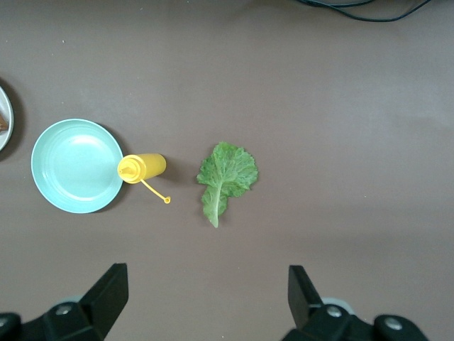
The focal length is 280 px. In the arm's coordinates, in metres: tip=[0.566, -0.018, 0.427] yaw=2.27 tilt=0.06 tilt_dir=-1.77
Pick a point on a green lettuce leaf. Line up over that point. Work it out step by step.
Green lettuce leaf: pixel (229, 172)
Going straight down, the gripper lands at: (228, 185)
Offset right in the image ≈ 0.002 m
Offset up in the image ≈ 0.029 m
Image right, in the arm's axes = (cos(yaw), sin(yaw)) = (cos(2.27), sin(2.27)) = (-0.644, 0.765)
Image up, in the arm's axes = (-sin(yaw), cos(yaw)) = (-0.765, -0.644)
Move = offset right * image right + offset up * image up = 0.002 * (-0.644, 0.765) + 0.029 * (-0.765, -0.644) = (-0.023, -0.017) m
Goal = tip + move = (0.566, -0.018) + (-0.023, -0.017) = (0.543, -0.035) m
Distance to move = sqrt((-0.023)^2 + (-0.017)^2) = 0.029 m
Lined up already (within 0.02 m)? 0.029 >= 0.02, so no
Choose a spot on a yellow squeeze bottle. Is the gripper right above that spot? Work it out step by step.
Yellow squeeze bottle: pixel (136, 168)
Going straight down, the gripper lands at: (228, 185)
Offset right in the image ≈ -0.144 m
Offset up in the image ≈ 0.046 m
Image right, in the arm's axes = (cos(yaw), sin(yaw)) = (cos(2.27), sin(2.27)) = (-0.644, 0.765)
Image up, in the arm's axes = (-sin(yaw), cos(yaw)) = (-0.765, -0.644)
Move = offset right * image right + offset up * image up = -0.144 * (-0.644, 0.765) + 0.046 * (-0.765, -0.644) = (0.058, -0.140) m
Goal = tip + move = (0.566, -0.018) + (0.058, -0.140) = (0.624, -0.158) m
Distance to move = sqrt(0.058^2 + (-0.140)^2) = 0.152 m
Lined up (within 0.02 m)? 0.152 >= 0.02, so no
